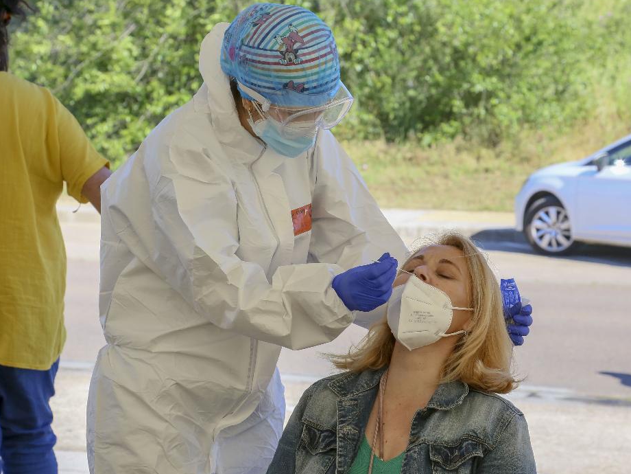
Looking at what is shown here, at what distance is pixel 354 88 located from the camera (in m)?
19.6

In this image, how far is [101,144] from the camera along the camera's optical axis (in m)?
18.2

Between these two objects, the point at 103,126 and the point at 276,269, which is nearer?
the point at 276,269

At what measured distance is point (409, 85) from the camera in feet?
64.5

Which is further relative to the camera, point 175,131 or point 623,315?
point 623,315

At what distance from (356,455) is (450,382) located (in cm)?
29

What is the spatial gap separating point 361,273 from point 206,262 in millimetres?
364

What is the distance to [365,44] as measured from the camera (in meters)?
19.4

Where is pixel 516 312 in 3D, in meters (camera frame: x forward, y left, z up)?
(2.94, -0.53, -0.20)

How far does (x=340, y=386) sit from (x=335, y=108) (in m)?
0.72

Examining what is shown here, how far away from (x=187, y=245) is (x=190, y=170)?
20 centimetres

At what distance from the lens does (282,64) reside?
2616 millimetres

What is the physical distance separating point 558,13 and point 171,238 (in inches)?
733

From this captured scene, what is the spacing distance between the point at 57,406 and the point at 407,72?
14356 millimetres

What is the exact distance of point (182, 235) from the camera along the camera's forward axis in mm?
2610

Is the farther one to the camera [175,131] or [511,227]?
[511,227]

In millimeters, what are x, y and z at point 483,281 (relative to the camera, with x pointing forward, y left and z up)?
(2857, -433, -116)

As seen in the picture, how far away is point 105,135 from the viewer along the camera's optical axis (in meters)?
18.5

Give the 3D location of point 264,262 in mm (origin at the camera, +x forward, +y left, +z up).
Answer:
(2766, 128, -63)

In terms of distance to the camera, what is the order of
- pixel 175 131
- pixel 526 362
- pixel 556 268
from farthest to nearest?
pixel 556 268 → pixel 526 362 → pixel 175 131

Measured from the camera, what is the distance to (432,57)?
1982cm

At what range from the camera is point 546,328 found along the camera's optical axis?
8803 mm

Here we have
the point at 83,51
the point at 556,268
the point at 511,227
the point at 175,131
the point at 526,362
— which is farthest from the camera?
the point at 83,51
